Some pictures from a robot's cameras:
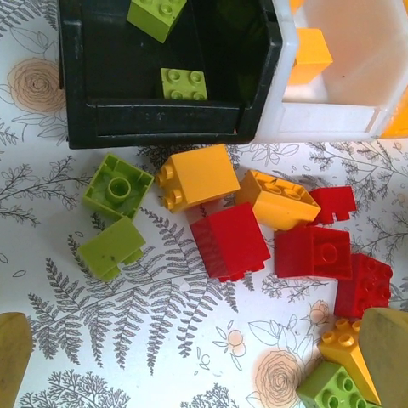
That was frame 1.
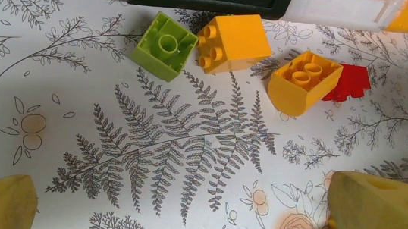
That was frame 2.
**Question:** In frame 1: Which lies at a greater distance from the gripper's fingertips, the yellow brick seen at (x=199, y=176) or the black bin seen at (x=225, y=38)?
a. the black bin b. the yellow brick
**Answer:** a

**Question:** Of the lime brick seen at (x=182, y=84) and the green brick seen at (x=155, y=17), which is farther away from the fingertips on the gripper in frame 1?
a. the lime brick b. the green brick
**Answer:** b

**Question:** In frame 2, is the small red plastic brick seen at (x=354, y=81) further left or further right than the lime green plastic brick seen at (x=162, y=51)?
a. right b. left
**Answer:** a

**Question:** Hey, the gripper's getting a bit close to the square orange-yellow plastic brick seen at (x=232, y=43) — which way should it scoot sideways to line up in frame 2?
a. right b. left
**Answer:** a

